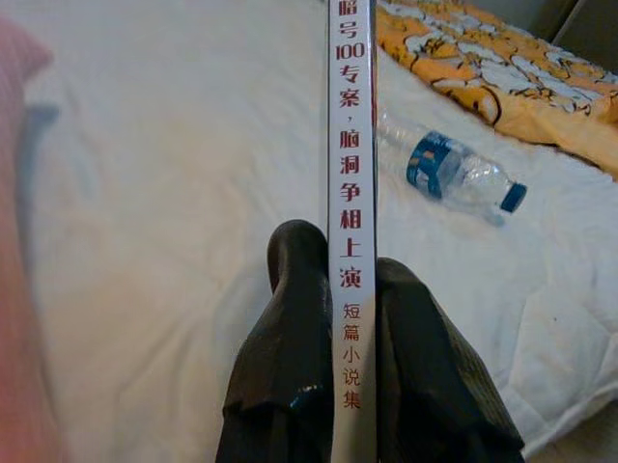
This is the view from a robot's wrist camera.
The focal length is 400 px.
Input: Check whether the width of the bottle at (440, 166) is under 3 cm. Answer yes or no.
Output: no
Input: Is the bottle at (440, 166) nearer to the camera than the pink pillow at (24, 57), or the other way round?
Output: the pink pillow
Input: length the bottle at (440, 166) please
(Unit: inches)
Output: 6.9 in
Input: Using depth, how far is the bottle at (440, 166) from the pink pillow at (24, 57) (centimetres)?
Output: 36.6 cm
